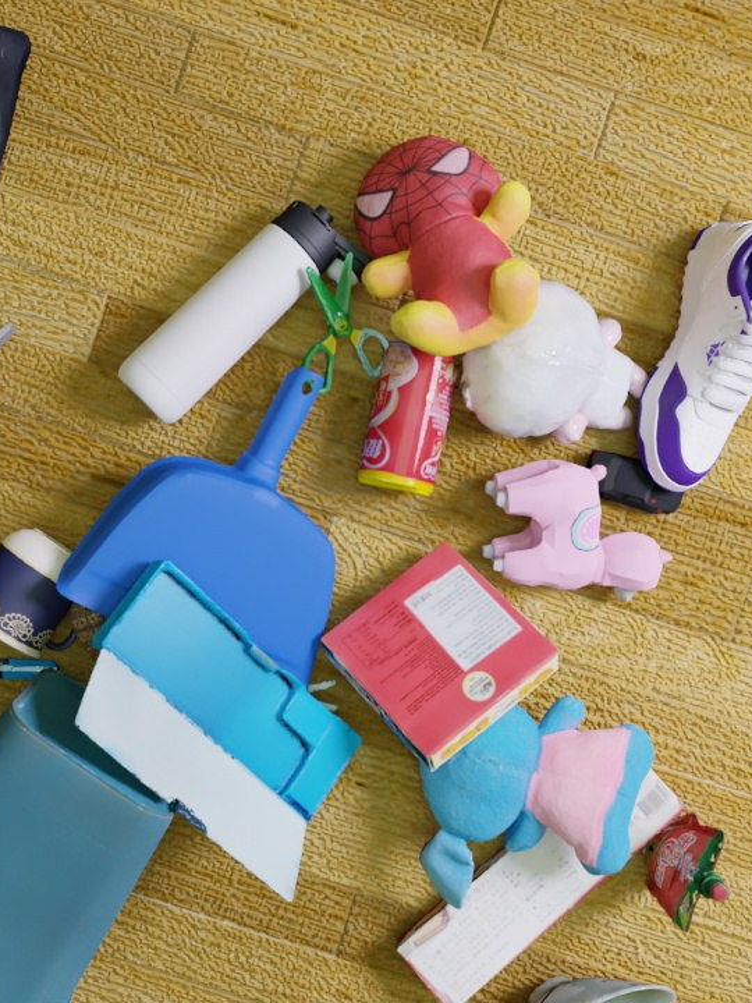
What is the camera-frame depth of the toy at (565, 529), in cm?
110.5
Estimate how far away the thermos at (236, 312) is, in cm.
111.1
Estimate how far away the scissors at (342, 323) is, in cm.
110.8
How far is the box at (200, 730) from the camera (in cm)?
102.7
